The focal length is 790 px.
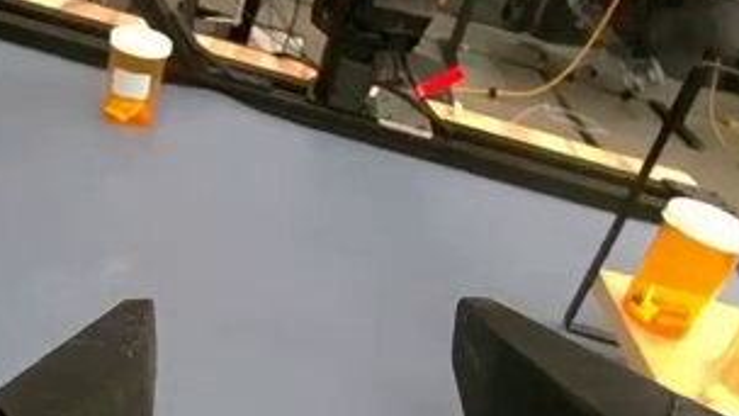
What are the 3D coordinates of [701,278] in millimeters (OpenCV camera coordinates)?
(170, 37, 442)

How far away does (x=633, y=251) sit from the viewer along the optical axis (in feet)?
2.194

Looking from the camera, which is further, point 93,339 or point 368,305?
point 368,305

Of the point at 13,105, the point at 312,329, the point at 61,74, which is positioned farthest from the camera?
the point at 61,74

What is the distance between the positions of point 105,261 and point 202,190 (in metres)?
0.121

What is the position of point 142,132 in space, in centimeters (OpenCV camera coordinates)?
(-17.2, -5.7, 58.1)

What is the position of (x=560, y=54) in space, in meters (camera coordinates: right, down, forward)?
(0.917, -0.753, 4.068)

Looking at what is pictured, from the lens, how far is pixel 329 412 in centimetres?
37.6

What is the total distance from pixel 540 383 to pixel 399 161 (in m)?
0.608

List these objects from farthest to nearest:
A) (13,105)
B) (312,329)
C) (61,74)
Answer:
(61,74)
(13,105)
(312,329)

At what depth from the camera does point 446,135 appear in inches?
28.72

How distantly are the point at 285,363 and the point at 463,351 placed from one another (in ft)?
0.984

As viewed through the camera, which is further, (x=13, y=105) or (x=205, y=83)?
(x=205, y=83)

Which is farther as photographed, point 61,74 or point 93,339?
point 61,74

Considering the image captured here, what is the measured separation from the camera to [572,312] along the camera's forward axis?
1.703 ft

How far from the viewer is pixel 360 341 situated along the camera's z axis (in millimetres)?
436

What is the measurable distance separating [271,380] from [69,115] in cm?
29.7

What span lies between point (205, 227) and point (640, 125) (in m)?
3.670

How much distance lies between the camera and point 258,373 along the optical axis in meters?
0.384

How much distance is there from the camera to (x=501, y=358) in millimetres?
96

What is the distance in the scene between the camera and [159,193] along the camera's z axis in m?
0.509

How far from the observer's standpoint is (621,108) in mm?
4023

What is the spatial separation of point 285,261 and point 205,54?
0.280 metres
